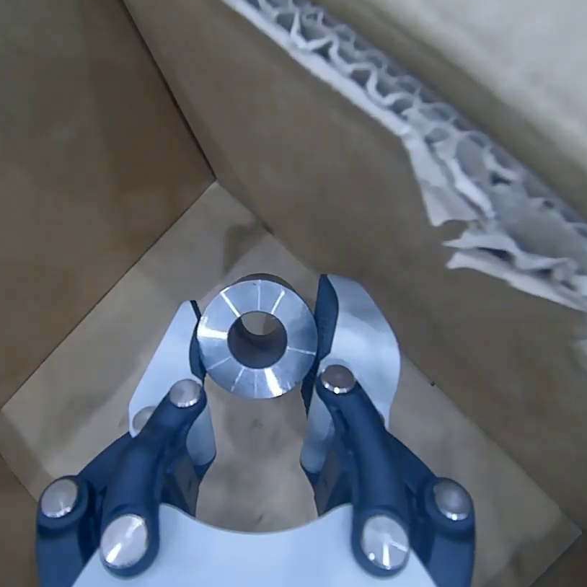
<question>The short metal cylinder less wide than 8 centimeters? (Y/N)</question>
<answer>Y</answer>
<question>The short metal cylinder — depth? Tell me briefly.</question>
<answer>Depth: 11 centimeters.</answer>
